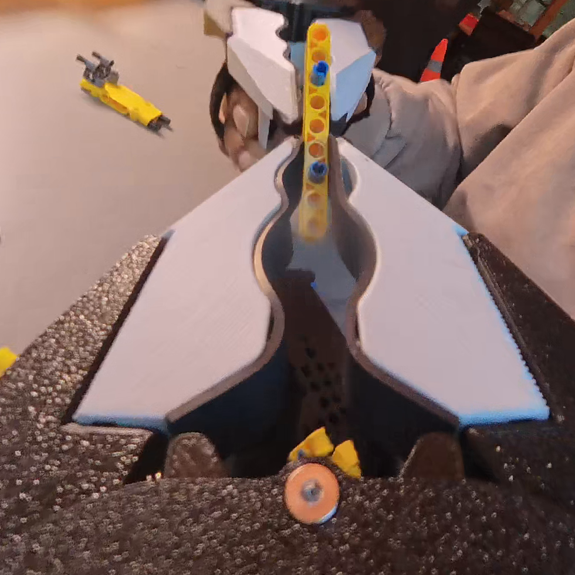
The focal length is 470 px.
What's the distance from my viewpoint to the point at (432,151) (cm)? A rough figure will do.
39 cm
Which is closer: the point at (396,321), the point at (262,50)?
the point at (396,321)
Check which of the point at (489,197) and the point at (540,489) is farther from the camera.
the point at (489,197)
What's the additional depth of the point at (433,43) compared with the point at (383,135) (cm)? A rough figure will do.
67 cm
dist the point at (433,43) to the point at (489,197) (cm)? A rough figure will do.
90 cm
